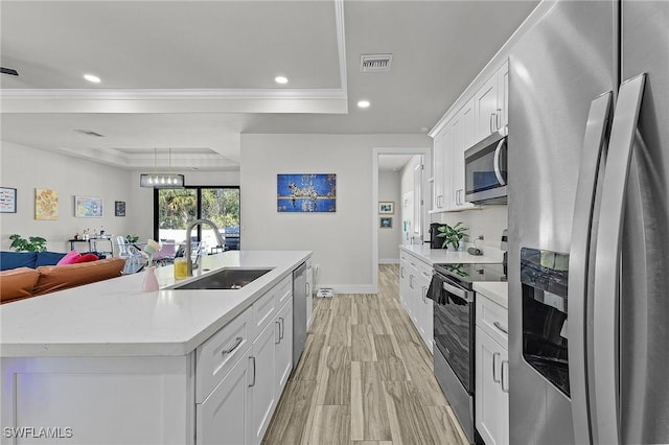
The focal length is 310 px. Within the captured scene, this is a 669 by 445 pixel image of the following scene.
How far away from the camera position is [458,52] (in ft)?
8.58

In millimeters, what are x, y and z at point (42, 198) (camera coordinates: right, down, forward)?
(-6110, -492, 6383)

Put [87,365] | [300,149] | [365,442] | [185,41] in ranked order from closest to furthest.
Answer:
[87,365] < [365,442] < [185,41] < [300,149]

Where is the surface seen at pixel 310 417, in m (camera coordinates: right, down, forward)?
(-0.15, 1.21, 1.90)

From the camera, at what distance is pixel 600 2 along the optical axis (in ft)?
2.02

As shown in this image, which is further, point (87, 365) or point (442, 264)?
point (442, 264)

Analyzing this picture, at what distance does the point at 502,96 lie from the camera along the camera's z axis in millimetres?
2219

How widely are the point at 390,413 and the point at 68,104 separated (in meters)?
5.10

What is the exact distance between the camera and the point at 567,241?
2.29ft

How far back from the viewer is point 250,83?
364 centimetres

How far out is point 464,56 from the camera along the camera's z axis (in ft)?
8.79

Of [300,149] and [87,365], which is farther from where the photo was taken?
[300,149]

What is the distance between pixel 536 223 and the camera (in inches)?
32.1

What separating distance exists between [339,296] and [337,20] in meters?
3.85

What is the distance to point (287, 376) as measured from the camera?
218cm

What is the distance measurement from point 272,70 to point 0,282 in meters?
2.84

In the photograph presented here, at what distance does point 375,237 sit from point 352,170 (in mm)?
1217

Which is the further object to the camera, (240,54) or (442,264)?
(240,54)

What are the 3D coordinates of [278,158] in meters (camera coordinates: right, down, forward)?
(-0.96, -1.11, 5.25)

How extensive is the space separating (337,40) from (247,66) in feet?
3.47

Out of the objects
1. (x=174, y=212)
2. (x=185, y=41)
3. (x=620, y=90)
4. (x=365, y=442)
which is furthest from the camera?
(x=174, y=212)

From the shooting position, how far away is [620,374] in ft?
1.79

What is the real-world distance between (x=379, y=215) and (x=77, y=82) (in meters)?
7.40
